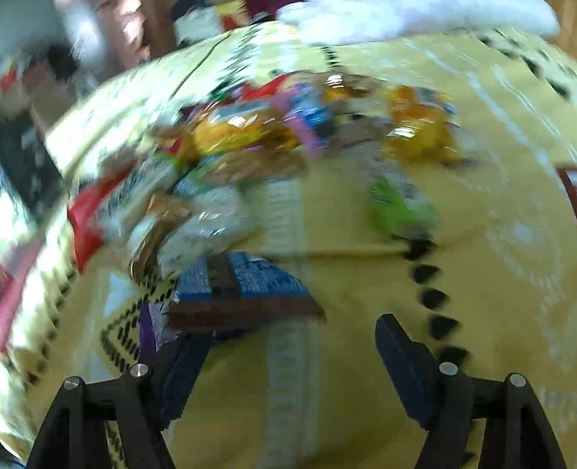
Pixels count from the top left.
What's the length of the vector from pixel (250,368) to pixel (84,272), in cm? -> 19.9 cm
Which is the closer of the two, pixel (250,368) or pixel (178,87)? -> pixel (250,368)
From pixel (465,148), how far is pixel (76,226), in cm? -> 42.0 cm
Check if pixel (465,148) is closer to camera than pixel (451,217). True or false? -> false
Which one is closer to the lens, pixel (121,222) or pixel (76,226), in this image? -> pixel (121,222)
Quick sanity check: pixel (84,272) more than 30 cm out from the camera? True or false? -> false
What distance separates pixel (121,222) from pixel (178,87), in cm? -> 44.5 cm
